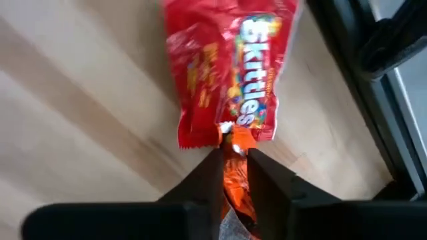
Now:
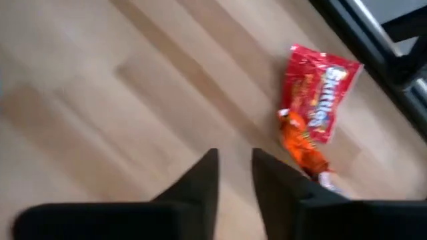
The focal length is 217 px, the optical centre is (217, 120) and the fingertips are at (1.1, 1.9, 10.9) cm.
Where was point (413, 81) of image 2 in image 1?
[390, 67]
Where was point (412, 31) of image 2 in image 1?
out of view
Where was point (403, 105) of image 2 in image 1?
[363, 98]
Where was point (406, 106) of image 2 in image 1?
[367, 100]
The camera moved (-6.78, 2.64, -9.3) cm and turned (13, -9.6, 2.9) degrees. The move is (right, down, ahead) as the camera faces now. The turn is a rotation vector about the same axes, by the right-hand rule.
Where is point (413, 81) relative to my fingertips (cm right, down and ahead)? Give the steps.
Same point in image 1: (390, 67)
Lens distortion: small
Corrected for the turn = (390, 67) rotated by (-13, 9.6, -2.9) degrees = (449, 102)
Shift in x = 449 − 413 = 36 px
Pixels from centre = 449 − 217 = 232 px
Depth = (focal length × move right − pixels from centre × move ahead) / shift = (217 × (-6.78) − 232 × (-9.3)) / 36 = (-1471.26 − (-2157.6)) / 36 = 686.34 / 36 = 19.1 cm
Right of the camera ≈ 17.5 cm
Down from the camera ≈ -3.4 cm
Offset = (right, down, depth) − fingertips = (17.5, -3.4, 19.1) − (1.1, 1.9, 10.9) = (16.4, -5.3, 8.2) cm
Between the fingers? no
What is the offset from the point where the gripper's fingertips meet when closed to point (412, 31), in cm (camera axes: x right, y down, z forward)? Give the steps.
Same point in image 1: out of view, so can't triangulate
Depth ≈ 22.2 cm
Right of the camera ≈ 20.2 cm
Down from the camera ≈ -9.2 cm
Offset = (right, down, depth) − fingertips = (20.2, -9.2, 22.2) − (1.1, 1.9, 10.9) = (19.1, -11.1, 11.3) cm
Between the fingers? no
